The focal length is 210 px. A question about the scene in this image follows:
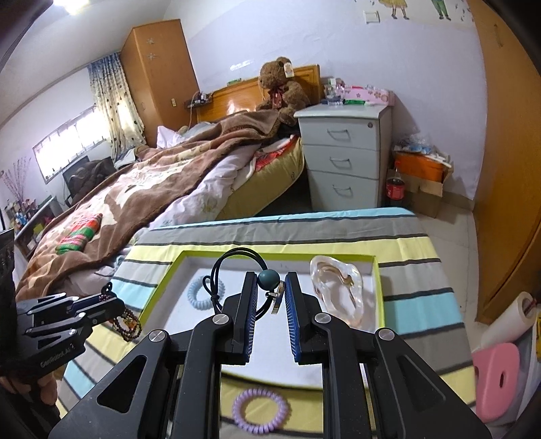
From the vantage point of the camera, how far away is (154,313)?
235 millimetres

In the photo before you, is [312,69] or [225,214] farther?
[312,69]

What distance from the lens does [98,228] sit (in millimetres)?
679

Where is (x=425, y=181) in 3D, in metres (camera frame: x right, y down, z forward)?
(0.801, -0.231, 0.825)

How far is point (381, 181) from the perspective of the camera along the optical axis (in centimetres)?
87.6

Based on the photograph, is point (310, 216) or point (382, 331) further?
point (310, 216)

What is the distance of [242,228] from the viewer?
0.369 metres

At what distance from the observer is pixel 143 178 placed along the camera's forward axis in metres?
1.063

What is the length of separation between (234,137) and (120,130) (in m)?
2.083

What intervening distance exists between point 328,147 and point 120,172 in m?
1.752

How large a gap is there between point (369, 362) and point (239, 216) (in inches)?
31.18

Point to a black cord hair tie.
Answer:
[237, 270]

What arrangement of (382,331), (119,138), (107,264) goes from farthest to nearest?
(119,138) → (107,264) → (382,331)

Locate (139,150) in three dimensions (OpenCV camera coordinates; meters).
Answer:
(-1.537, -0.913, 2.003)

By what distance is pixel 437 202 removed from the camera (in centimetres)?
83.5

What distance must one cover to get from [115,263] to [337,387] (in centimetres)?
65.8

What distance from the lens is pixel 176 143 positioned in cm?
150.0

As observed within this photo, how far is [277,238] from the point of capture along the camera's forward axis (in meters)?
0.332
